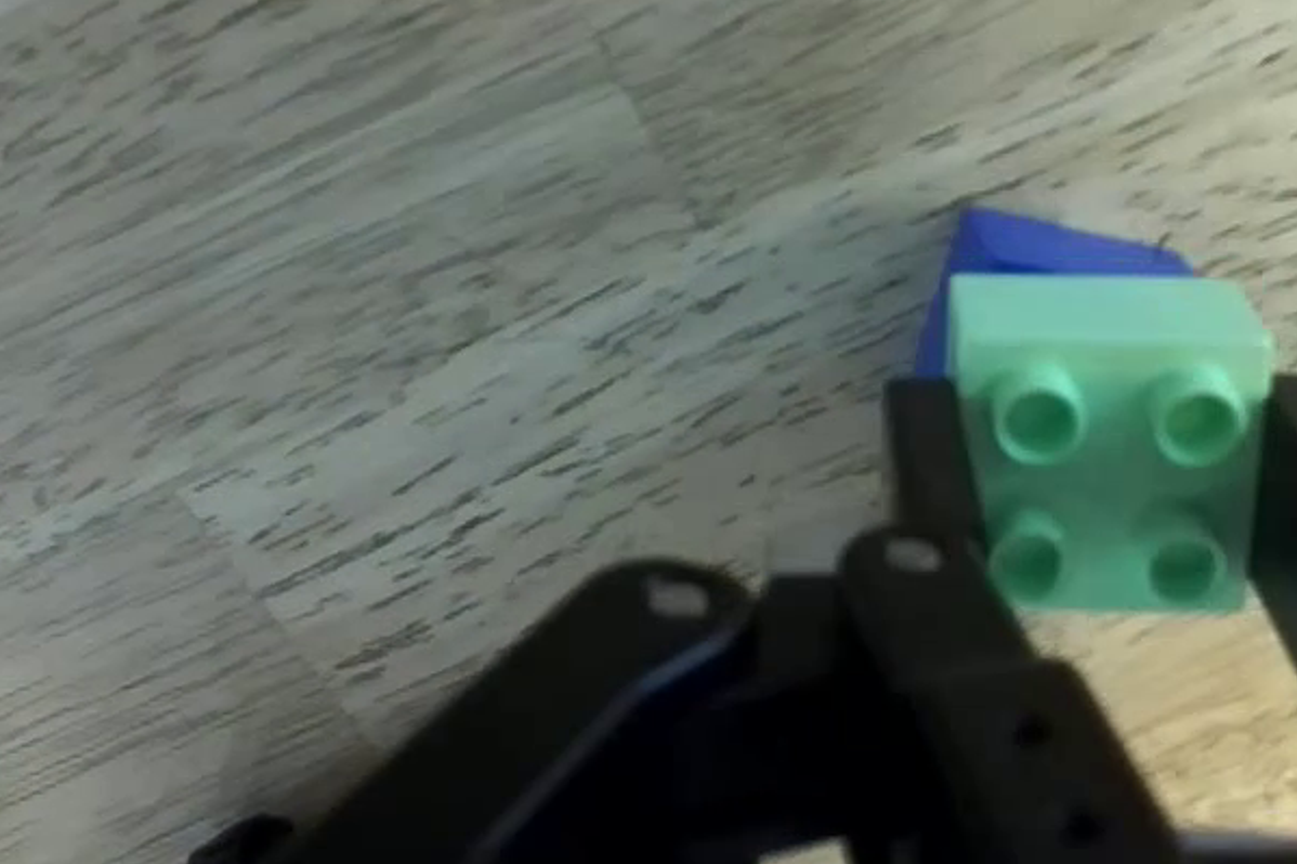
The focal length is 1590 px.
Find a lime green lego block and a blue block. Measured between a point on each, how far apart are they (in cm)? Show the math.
Lime green lego block: at (1116, 367), depth: about 16.0 cm
Blue block: at (1018, 247), depth: about 19.5 cm
Gap across the image: about 1.4 cm
Depth gap = 19.5 - 16.0 = 3.5 cm
Distance = sqrt(gap across the image^2 + depth gap^2) = sqrt(1.4^2 + 3.5^2) = 3.8 cm
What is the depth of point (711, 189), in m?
0.204
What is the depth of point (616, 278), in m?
0.208
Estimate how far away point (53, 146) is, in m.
0.195
